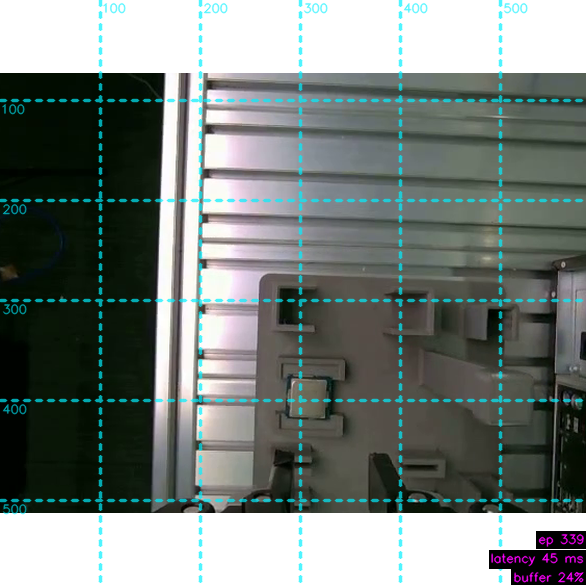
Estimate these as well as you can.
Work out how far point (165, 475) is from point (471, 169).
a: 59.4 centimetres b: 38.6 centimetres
b: 38.6 centimetres
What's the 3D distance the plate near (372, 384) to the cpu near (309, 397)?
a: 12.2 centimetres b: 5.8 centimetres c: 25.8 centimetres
b: 5.8 centimetres
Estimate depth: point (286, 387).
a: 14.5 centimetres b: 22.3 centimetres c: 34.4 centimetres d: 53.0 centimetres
c: 34.4 centimetres
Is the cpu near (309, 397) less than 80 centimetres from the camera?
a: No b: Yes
b: Yes
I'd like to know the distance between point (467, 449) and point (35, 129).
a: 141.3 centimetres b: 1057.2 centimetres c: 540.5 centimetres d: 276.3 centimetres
a: 141.3 centimetres
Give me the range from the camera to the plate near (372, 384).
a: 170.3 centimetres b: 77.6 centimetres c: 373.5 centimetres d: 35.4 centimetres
d: 35.4 centimetres
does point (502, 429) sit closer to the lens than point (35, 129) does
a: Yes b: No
a: Yes
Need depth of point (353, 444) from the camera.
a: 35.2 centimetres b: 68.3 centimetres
a: 35.2 centimetres
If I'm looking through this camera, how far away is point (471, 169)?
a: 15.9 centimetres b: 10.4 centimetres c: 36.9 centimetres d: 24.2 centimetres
c: 36.9 centimetres
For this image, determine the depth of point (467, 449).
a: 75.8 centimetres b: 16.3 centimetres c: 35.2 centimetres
c: 35.2 centimetres
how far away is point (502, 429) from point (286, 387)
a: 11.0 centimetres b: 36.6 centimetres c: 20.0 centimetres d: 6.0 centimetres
c: 20.0 centimetres
